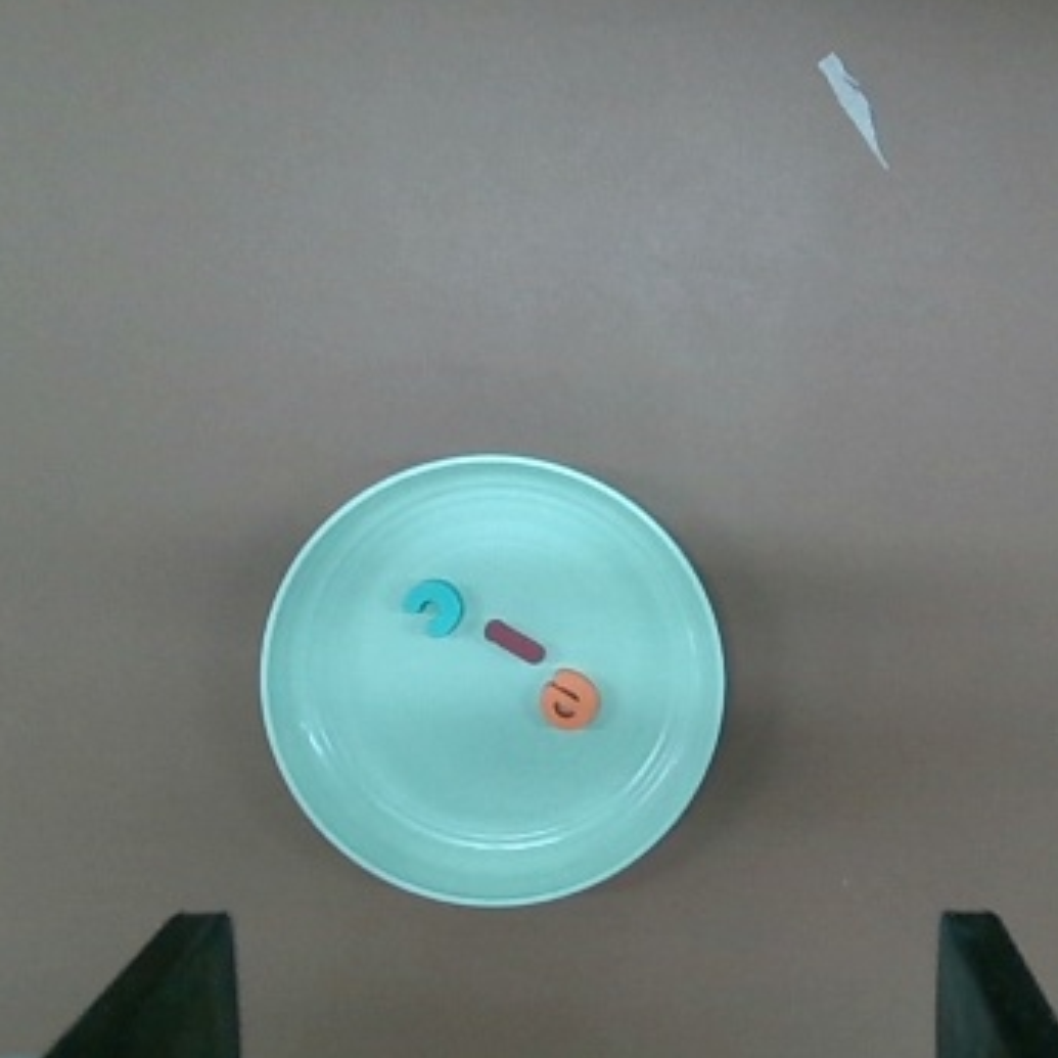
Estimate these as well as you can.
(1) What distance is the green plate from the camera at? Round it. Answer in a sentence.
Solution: It's roughly 53 cm from the lens.
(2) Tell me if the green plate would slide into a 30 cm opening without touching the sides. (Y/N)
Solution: Y
